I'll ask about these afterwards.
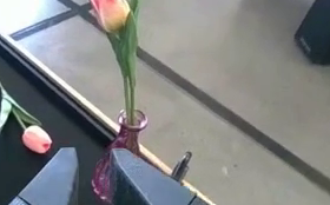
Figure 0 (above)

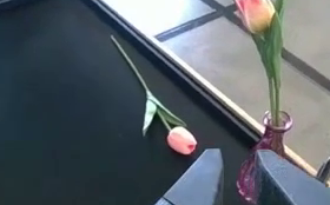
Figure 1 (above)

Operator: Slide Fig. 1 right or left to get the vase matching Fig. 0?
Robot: left
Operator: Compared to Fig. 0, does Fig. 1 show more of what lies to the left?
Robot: yes
